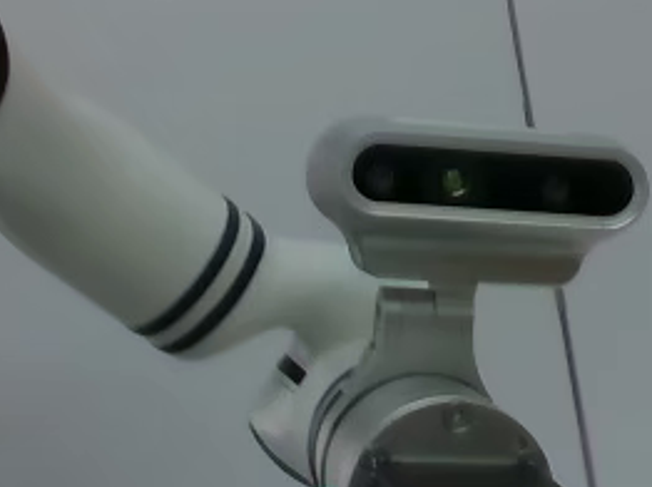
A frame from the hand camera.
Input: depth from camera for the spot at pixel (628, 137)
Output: 84.7cm
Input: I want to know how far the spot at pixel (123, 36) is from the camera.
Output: 84.9cm
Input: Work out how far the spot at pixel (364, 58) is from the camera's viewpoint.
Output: 85.0cm
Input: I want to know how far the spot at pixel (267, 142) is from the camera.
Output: 84.8cm
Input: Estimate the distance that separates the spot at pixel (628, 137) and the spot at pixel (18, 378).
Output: 36.5cm
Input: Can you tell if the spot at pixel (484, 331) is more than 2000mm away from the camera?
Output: no
